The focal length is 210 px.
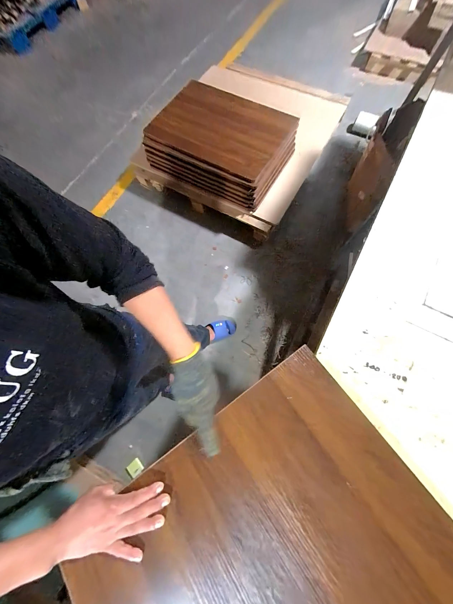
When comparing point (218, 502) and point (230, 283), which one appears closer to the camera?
point (218, 502)

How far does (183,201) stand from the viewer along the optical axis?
4.879ft

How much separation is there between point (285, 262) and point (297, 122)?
81.5 cm

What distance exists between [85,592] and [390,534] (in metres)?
0.490

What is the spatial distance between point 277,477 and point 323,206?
1359 mm

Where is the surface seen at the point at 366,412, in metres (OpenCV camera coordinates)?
(0.260, 0.206, 0.398)

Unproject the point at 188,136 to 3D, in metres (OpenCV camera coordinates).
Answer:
(-0.235, -1.024, 1.323)

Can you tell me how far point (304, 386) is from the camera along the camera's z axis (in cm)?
40.0

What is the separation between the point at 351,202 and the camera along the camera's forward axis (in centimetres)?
114.9

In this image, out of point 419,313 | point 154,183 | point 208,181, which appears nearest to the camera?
point 419,313

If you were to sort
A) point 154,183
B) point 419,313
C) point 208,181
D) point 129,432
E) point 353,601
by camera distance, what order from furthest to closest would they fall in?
1. point 154,183
2. point 208,181
3. point 129,432
4. point 419,313
5. point 353,601

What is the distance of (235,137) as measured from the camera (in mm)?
1245

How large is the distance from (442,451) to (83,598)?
25.05 inches

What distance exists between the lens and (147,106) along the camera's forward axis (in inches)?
76.62

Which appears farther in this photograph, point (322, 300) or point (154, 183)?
point (154, 183)

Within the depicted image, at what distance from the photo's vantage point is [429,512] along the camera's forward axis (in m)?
0.342

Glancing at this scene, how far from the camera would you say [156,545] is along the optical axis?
0.349 m

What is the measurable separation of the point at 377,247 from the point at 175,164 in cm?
128.0

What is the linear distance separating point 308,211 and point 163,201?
1.005 meters

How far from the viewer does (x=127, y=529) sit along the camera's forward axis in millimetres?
339

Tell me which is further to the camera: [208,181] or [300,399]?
[208,181]

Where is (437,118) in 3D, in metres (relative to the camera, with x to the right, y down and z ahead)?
(0.715, -0.622, 0.727)

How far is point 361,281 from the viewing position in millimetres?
472
